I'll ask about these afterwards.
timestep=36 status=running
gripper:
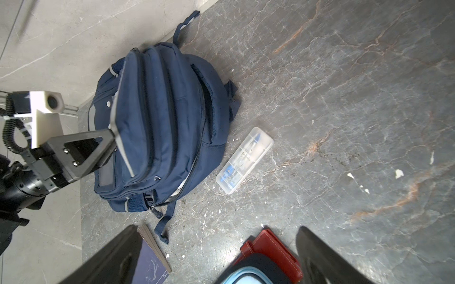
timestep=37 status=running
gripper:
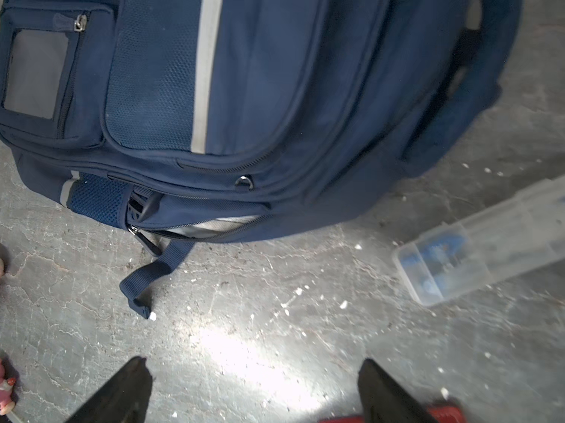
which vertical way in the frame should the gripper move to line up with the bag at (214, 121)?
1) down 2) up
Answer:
2) up
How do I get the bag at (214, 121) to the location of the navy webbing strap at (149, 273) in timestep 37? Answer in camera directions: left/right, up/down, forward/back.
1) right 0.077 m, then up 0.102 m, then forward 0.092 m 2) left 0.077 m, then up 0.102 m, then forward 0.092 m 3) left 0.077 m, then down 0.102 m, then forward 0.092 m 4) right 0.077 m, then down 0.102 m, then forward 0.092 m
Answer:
3) left 0.077 m, then down 0.102 m, then forward 0.092 m
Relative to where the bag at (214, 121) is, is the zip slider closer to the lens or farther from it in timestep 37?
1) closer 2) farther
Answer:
2) farther
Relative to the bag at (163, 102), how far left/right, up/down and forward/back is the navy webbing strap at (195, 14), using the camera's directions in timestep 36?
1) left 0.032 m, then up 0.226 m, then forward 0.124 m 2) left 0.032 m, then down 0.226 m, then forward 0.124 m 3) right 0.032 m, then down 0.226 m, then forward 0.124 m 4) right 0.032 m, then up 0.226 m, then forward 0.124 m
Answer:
4) right 0.032 m, then up 0.226 m, then forward 0.124 m
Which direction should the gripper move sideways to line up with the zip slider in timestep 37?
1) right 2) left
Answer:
2) left
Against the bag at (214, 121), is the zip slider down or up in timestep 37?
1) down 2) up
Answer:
1) down
